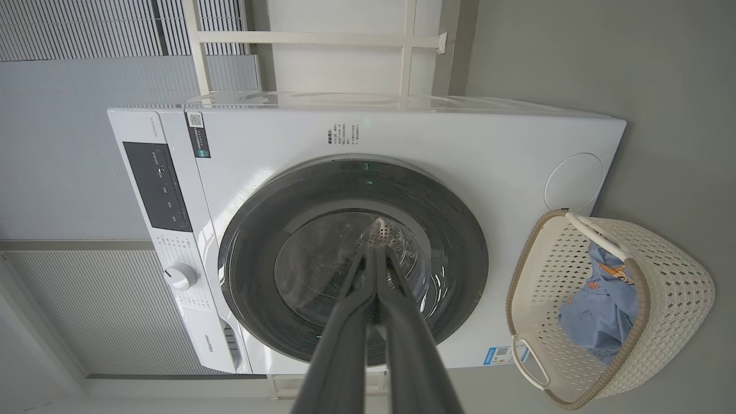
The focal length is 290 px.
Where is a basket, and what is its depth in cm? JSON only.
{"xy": [678, 287], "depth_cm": 30.6}
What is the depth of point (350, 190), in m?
0.41
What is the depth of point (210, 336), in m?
0.61
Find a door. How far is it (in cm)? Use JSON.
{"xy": [460, 248], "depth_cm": 45.8}
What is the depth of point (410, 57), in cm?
101.7
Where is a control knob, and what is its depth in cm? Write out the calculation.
Pixel: (181, 276)
Edge pixels: (172, 264), (190, 287)
Size in the image = sqrt((190 - 172)^2 + (287 - 264)^2) = 29 px
Actual size: about 5.4 cm
Depth = focal length * actual size / size in the image = 290 * 5.4 / 29 = 54.0 cm
